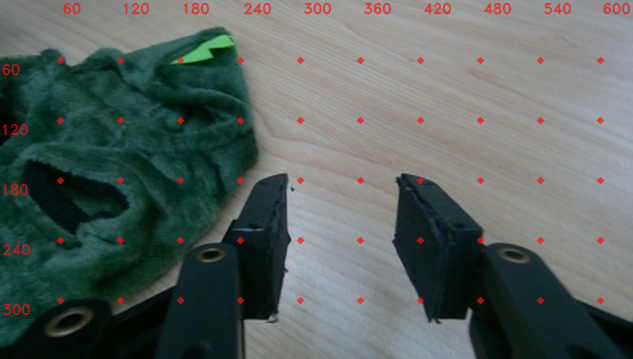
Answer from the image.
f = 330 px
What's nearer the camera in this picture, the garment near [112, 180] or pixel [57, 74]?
the garment near [112, 180]
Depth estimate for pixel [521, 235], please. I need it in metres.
0.142 m
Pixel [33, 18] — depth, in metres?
0.256 m
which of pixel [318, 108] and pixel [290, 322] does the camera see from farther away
pixel [318, 108]
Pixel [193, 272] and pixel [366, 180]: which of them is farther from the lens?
pixel [366, 180]
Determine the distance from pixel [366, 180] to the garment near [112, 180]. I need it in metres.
0.113 m
